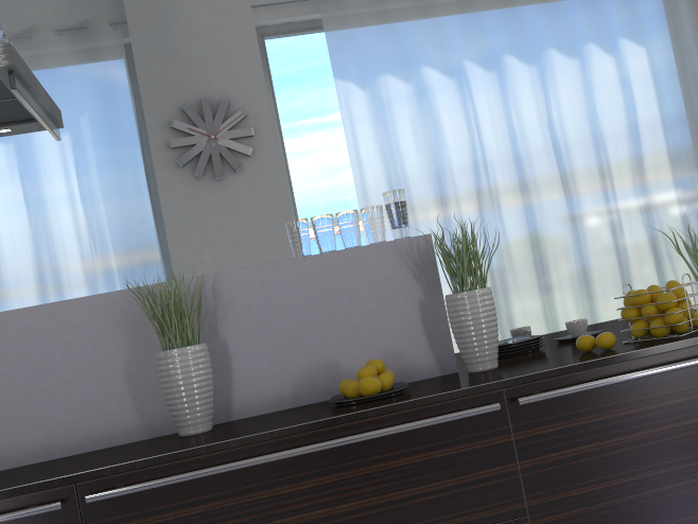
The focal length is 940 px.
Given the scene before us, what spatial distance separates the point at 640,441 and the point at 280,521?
3.24ft

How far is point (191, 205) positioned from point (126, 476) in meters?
3.52

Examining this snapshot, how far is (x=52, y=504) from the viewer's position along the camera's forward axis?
228 centimetres

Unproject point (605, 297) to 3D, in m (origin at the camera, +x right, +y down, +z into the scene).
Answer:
(1.69, 0.24, 6.13)

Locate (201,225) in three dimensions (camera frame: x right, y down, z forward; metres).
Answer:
(-0.89, -0.22, 5.73)

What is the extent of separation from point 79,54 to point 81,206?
37.0 inches

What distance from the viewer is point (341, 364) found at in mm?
2907

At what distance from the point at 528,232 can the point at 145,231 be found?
240 centimetres

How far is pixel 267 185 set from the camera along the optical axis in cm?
580

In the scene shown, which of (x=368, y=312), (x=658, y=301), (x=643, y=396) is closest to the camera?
(x=643, y=396)

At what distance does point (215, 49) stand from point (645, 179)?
294cm

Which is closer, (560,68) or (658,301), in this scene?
(658,301)

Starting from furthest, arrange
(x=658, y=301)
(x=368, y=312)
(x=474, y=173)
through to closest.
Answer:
(x=474, y=173) > (x=368, y=312) > (x=658, y=301)

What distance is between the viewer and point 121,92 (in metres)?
5.78

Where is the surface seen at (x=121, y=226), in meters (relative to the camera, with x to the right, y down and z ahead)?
(-1.36, -0.21, 5.73)

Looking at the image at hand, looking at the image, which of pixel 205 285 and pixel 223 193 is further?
pixel 223 193

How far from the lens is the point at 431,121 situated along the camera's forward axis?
6.05 metres

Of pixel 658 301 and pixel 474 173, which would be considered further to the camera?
pixel 474 173

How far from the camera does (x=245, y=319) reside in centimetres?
288

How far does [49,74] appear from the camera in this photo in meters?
5.71

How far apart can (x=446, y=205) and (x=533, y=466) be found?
367 cm

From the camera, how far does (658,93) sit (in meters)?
6.23

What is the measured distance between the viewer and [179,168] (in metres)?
5.74
